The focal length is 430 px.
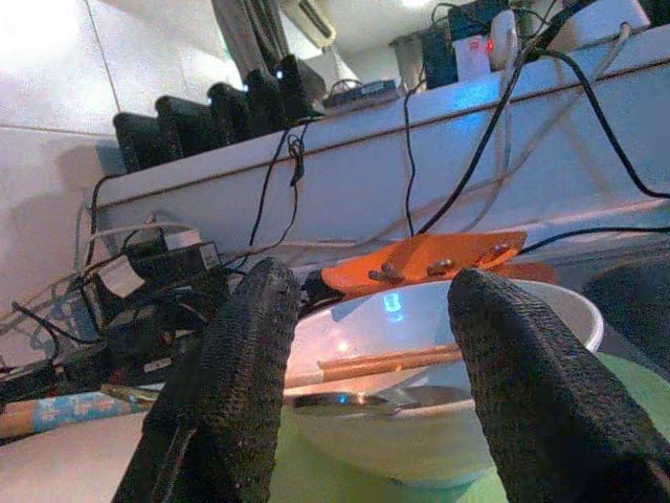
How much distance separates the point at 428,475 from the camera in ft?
0.565

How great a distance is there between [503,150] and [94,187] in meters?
0.640

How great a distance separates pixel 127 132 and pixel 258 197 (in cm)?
28.6

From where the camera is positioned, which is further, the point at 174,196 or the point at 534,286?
the point at 174,196

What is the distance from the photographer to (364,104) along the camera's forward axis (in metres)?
0.556

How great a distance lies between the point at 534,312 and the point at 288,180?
1.944 ft

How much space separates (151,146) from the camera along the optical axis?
29.66 inches

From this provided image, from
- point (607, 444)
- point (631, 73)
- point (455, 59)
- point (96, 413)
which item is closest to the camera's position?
point (607, 444)

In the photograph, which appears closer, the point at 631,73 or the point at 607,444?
the point at 607,444

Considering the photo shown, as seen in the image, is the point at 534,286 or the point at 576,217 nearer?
the point at 534,286

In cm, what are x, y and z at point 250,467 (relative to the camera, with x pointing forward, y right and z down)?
(6.4, -1.3, 3.3)

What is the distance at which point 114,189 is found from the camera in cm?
71.4

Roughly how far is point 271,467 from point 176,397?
23 mm

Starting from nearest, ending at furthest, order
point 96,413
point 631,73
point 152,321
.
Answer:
point 96,413
point 152,321
point 631,73

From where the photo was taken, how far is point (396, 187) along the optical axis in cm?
60.3

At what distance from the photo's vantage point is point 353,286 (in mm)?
399

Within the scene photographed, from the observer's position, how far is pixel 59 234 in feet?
2.206

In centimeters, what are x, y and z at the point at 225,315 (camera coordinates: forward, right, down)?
(7.7, -2.1, 1.2)

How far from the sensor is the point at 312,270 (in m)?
0.649

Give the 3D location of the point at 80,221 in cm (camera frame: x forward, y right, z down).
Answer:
(71.0, -43.9, -5.1)

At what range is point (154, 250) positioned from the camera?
623 mm

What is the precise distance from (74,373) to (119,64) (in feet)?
2.321

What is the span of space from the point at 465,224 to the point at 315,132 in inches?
9.91
